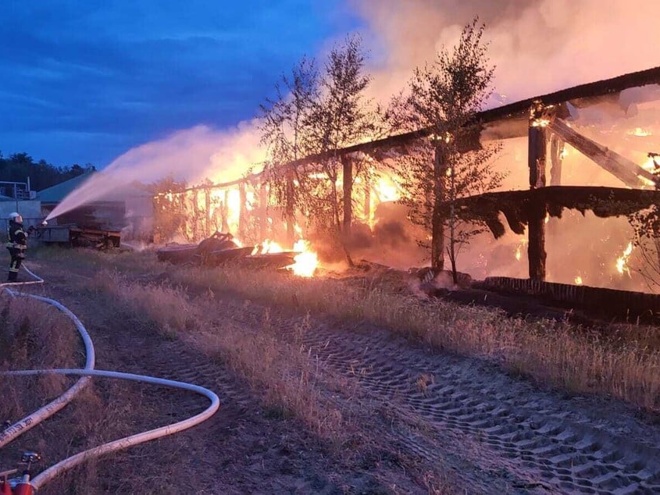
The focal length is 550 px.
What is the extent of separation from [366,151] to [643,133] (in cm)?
642

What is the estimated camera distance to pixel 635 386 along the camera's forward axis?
16.0ft

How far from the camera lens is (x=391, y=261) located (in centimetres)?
1578

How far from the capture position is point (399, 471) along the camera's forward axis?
355cm

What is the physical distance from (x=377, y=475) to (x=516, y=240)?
33.7 ft

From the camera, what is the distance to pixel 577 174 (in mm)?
13028

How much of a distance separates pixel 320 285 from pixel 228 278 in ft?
7.72

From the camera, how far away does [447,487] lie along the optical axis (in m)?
3.27

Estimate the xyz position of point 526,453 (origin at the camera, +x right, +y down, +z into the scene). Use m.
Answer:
(1.49, 1.57, 4.19)

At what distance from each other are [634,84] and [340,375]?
666 cm

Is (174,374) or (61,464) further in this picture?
(174,374)

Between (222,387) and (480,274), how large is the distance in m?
9.29

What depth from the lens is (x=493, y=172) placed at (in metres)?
11.8

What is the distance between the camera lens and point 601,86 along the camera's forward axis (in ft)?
29.7

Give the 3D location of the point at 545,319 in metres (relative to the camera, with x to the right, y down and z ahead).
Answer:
(2.89, 0.97, 7.40)

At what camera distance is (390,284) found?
12.0 meters

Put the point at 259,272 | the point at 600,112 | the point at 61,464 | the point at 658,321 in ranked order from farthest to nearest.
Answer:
1. the point at 259,272
2. the point at 600,112
3. the point at 658,321
4. the point at 61,464

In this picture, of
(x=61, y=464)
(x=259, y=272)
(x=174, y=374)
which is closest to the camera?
(x=61, y=464)

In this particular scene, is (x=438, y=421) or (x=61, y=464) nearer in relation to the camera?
(x=61, y=464)

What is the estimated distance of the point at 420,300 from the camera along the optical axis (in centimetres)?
992

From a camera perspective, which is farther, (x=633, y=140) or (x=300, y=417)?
(x=633, y=140)

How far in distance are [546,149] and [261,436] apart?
8.63 metres

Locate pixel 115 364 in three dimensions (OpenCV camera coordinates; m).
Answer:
(-2.43, 1.32, 6.14)
